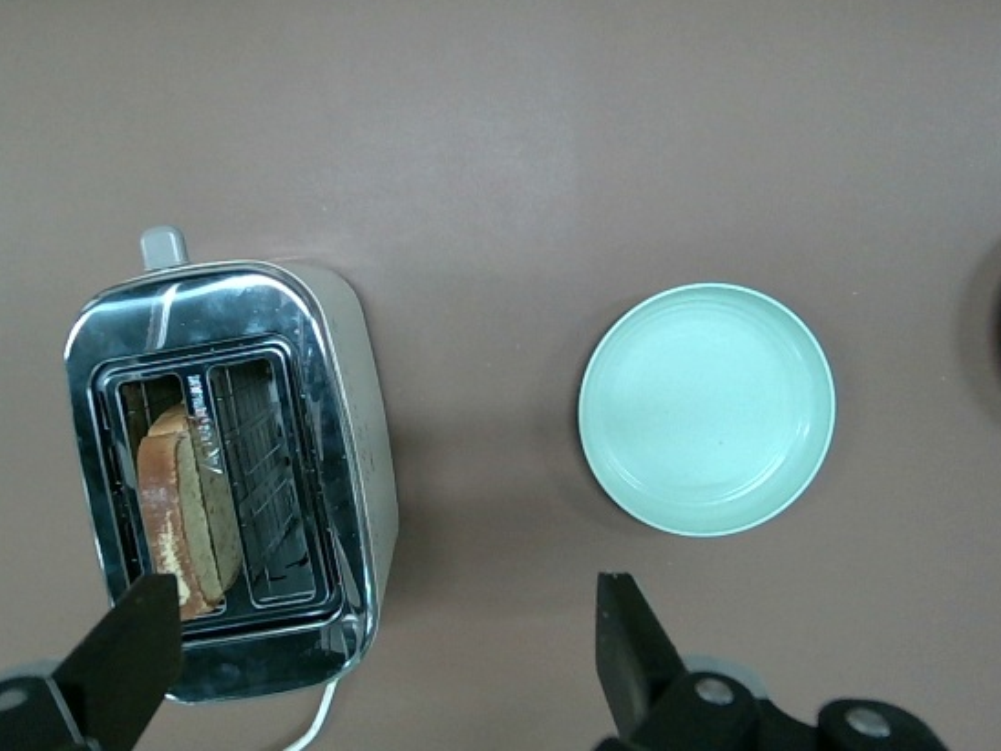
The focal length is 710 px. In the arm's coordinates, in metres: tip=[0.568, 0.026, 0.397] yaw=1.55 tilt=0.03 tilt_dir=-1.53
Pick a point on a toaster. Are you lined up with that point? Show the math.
Toaster: at (256, 344)
Spot straight below the gripper: (439, 352)
Error right in the image ≈ -0.095 m
Error up in the image ≈ 0.031 m
Image right, in the arm's axes = (cos(yaw), sin(yaw)) = (cos(1.55), sin(1.55)) = (0.021, 1.000)
Image up, in the arm's axes = (-sin(yaw), cos(yaw)) = (-1.000, 0.021)
Move = error right × image right + error up × image up = -0.095 × (0.021, 1.000) + 0.031 × (-1.000, 0.021) = (-0.033, -0.094) m
New position = tip + move = (0.568, 0.026) + (-0.033, -0.094) = (0.535, -0.068) m
Length of the move = √((-0.033)² + (-0.094)²) = 0.100 m
Lined up (within 0.02 m)? 0.100 ≥ 0.02, so no
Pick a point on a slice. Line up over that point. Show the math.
Slice: at (187, 508)
Spot straight below the gripper: (439, 352)
Error right in the image ≈ -0.124 m
Error up in the image ≈ -0.050 m
Image right, in the arm's axes = (cos(yaw), sin(yaw)) = (cos(1.55), sin(1.55)) = (0.021, 1.000)
Image up, in the arm's axes = (-sin(yaw), cos(yaw)) = (-1.000, 0.021)
Move = error right × image right + error up × image up = -0.124 × (0.021, 1.000) + (-0.050) × (-1.000, 0.021) = (0.047, -0.125) m
New position = tip + move = (0.568, 0.026) + (0.047, -0.125) = (0.615, -0.099) m
Length of the move = √(0.047² + (-0.125)²) = 0.134 m
Already lined up (within 0.02 m)? 0.134 ≥ 0.02, so no
